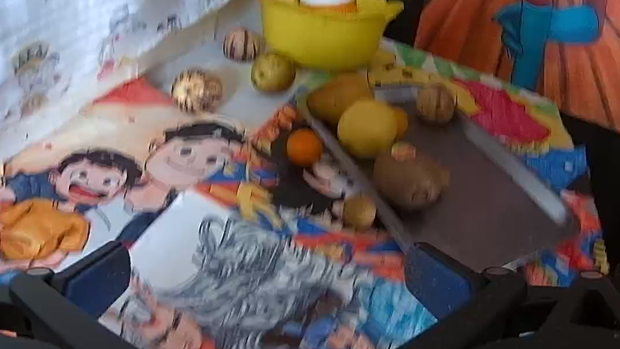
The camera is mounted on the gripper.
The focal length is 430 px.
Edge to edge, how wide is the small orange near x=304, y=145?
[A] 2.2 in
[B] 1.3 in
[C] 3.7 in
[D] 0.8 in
B
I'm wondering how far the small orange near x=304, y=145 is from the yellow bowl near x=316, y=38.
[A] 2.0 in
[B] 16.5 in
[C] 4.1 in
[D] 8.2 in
D
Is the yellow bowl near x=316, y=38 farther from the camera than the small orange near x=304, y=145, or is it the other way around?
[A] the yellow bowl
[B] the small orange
A
